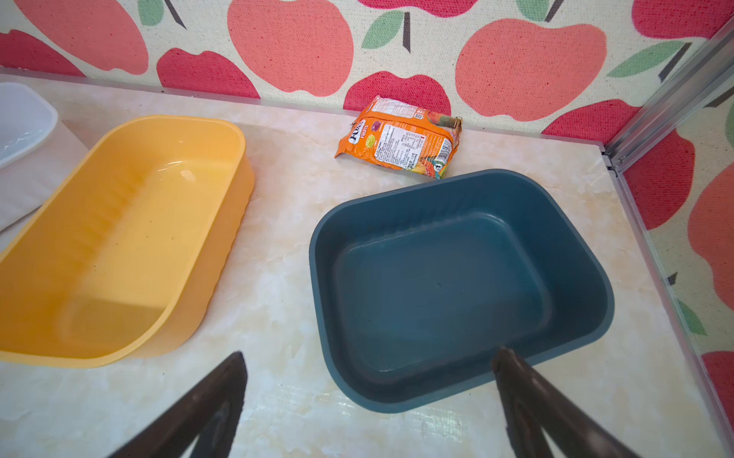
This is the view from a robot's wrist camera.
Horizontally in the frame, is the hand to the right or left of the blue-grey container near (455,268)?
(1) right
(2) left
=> 2
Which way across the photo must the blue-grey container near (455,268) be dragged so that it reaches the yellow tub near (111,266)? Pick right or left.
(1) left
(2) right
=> 1
